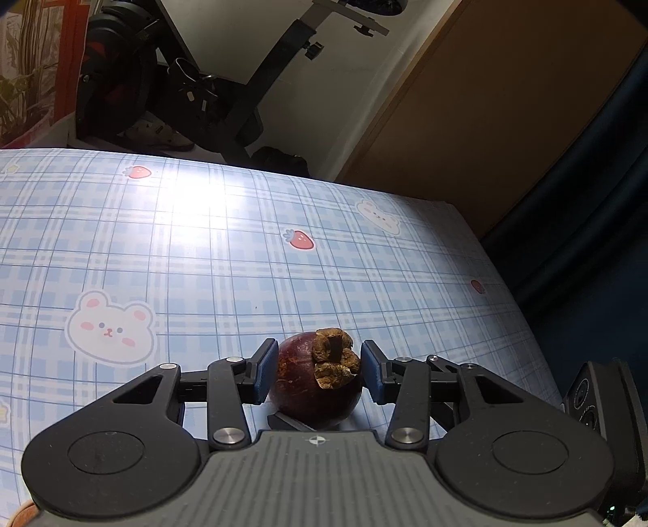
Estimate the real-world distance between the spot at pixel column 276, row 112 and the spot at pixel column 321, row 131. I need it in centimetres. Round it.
Estimated: 19 cm.

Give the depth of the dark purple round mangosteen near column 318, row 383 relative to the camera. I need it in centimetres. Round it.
Its depth is about 14 cm.

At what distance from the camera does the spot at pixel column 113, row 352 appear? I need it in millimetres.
Around 157 mm.

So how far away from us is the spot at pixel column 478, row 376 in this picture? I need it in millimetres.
Roughly 85 mm from the viewpoint.

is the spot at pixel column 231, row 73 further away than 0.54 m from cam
Yes.

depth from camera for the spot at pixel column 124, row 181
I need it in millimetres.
That's 236 mm.

